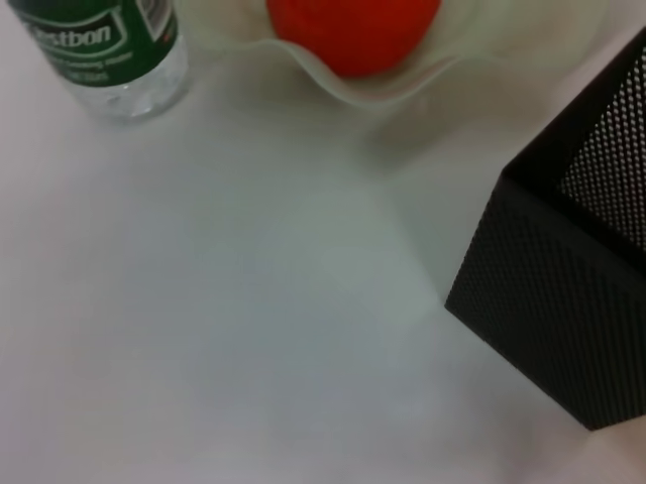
Tell me how far it is between the orange at (353, 30) and point (359, 98). Use cm. Answer in JSON.
Answer:
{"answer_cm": 3.0}
Estimate, in the real 3D scene, the distance from point (266, 59) to point (92, 395). Use cm. Answer in JSON.
Answer:
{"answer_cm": 17.5}
Work out how far the pen holder at (566, 291) is from the camera's viewpoint. Use cm. Answer in JSON.
Answer:
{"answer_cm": 17.1}
How far from the camera would you say the orange at (353, 30) is (cm)? Answer in JSON.
Answer:
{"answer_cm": 25.7}
Which is farther away in this picture, point (92, 395) or point (266, 59)? Answer in JSON.
Answer:
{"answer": "point (266, 59)"}
Please determine whether point (250, 387) is closer to the camera than point (476, 32). Answer in JSON.
Answer:
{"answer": true}
How far off is point (250, 387) from the pen holder at (566, 291) (cm)? Answer in JSON.
Answer:
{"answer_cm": 12.8}
